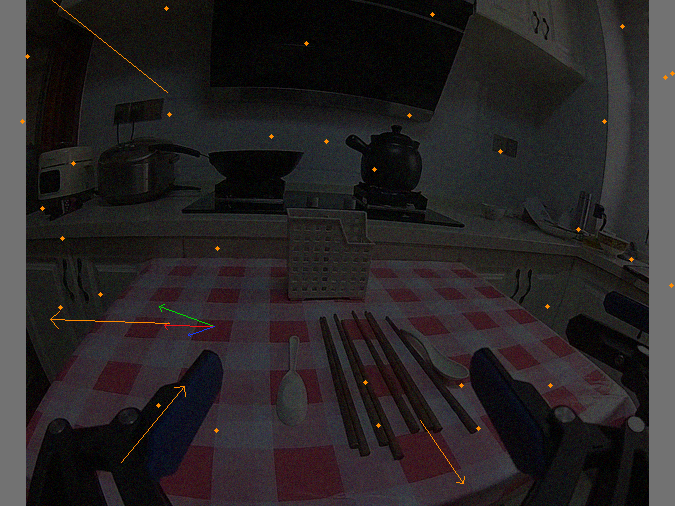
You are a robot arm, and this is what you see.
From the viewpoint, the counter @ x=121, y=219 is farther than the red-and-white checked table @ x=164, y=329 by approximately nine inches.
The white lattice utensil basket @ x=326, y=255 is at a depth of twenty inches.
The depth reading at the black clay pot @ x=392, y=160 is thirty-six inches.
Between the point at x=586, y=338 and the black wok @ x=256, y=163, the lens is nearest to the point at x=586, y=338.
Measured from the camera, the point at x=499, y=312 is twenty-one inches away.
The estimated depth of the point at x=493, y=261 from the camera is thirty-three inches.
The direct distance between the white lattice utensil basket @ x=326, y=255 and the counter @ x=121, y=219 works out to twenty-two inches.
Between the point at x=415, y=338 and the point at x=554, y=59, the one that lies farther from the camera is the point at x=554, y=59.
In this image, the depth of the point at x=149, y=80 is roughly thirty-eight inches.
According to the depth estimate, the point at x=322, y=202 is thirty-seven inches from the camera.
